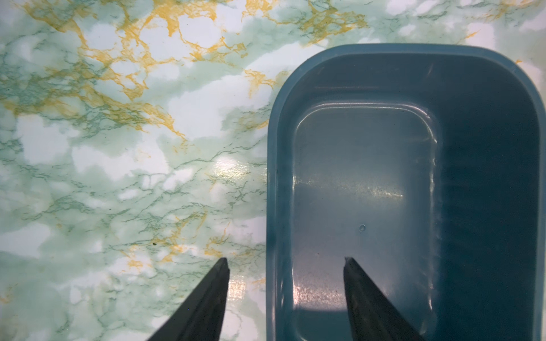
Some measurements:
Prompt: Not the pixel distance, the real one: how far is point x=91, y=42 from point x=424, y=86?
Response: 278 millimeters

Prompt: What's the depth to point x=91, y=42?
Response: 167 millimeters

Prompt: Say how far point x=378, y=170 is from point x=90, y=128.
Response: 260 millimeters

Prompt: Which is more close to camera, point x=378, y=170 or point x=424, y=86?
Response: point x=424, y=86

